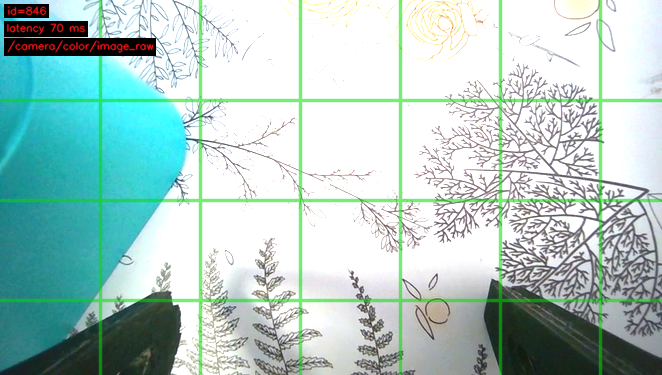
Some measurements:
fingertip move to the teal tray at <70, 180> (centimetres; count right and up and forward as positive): -6.4, 4.0, -0.1
